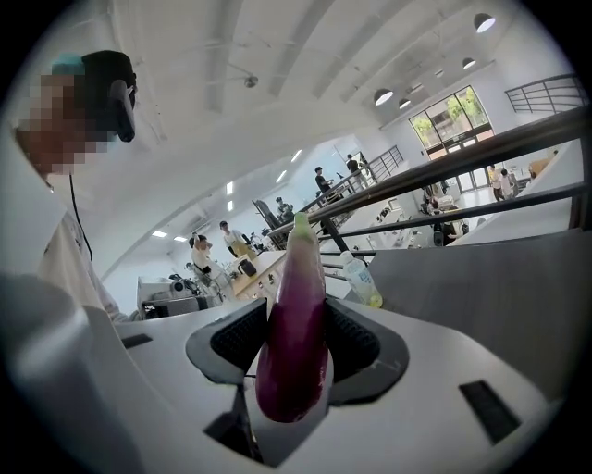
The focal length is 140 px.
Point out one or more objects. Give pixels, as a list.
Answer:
- eggplant (297, 324)

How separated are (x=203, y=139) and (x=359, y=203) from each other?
275.1 centimetres

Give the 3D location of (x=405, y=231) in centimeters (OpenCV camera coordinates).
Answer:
(377.9, -11.7, 419.0)

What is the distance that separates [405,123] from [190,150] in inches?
305.86

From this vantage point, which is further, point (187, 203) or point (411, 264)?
point (187, 203)

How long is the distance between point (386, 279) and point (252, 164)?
8.523 ft

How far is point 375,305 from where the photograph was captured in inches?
14.39

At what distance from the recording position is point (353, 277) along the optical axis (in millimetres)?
340

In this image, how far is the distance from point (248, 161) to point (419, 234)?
585.7 cm

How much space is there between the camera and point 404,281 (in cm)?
38.8

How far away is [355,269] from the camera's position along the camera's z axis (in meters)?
0.34

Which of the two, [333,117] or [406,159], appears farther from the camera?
[406,159]

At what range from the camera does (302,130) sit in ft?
9.44

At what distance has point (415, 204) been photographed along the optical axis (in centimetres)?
560.1

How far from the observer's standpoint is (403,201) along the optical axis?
544.5 centimetres

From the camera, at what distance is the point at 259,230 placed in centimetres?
742.8

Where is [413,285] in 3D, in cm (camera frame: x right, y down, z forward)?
(36.5, 15.9, 35.5)

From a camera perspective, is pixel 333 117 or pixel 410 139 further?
pixel 410 139
